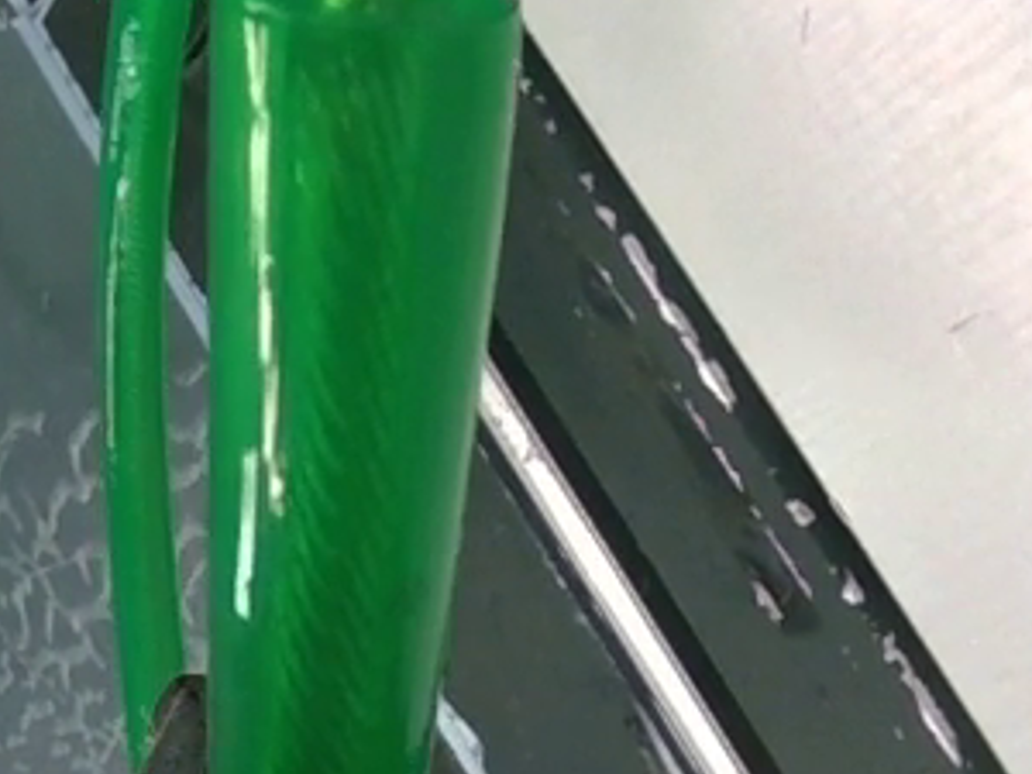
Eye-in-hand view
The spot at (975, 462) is 0 millimeters above the work surface.
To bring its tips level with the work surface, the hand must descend 157 millimeters.
